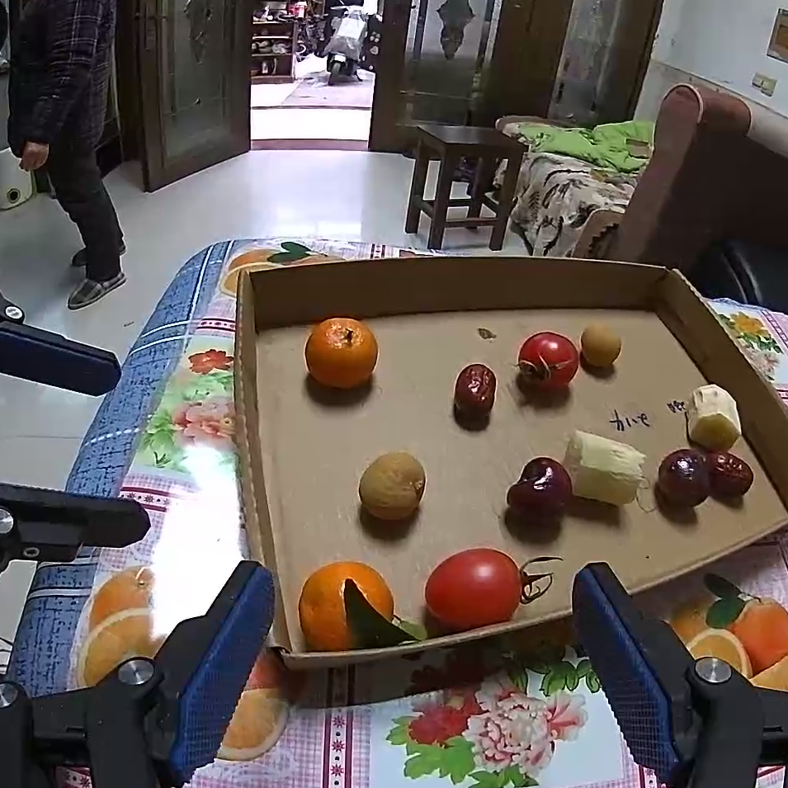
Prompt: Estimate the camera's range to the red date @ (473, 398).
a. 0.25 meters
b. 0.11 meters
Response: a. 0.25 meters

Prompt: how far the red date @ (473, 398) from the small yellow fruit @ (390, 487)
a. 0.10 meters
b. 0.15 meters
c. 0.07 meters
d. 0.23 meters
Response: c. 0.07 meters

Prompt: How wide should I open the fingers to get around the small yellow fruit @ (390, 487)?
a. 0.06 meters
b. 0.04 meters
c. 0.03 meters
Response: c. 0.03 meters

